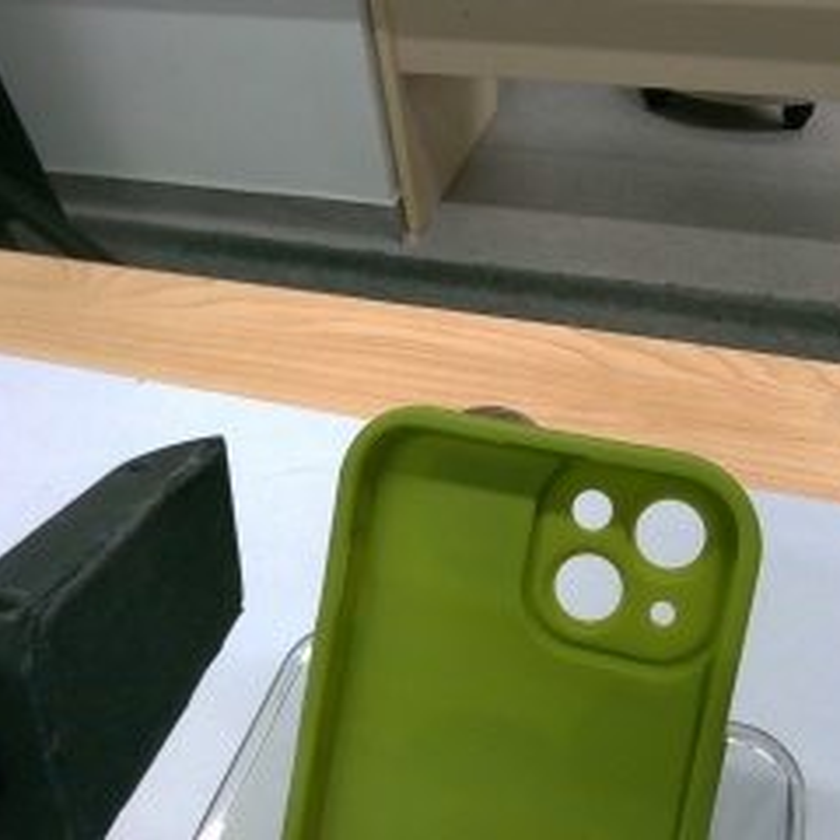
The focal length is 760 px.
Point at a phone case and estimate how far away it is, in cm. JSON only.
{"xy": [544, 565], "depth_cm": 14.3}
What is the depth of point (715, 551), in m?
0.136
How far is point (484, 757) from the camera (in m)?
0.142
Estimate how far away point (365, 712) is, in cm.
14.7
